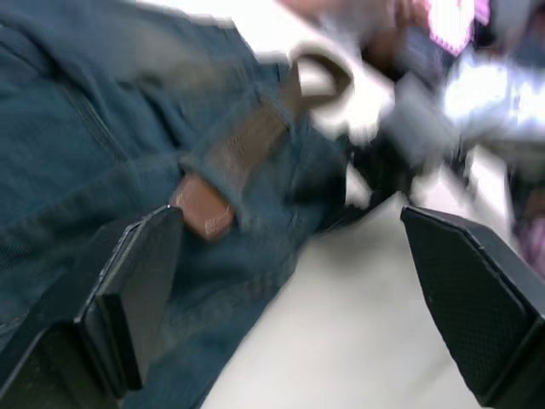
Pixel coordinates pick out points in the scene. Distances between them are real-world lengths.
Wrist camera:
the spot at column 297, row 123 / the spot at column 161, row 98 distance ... 129 mm
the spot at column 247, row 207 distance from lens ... 245 mm
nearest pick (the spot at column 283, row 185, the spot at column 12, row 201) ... the spot at column 12, row 201
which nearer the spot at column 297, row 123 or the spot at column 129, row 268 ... the spot at column 129, row 268
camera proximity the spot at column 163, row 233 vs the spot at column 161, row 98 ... the spot at column 163, row 233
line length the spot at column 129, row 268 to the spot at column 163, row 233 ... 21 mm
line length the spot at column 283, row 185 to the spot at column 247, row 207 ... 47 mm
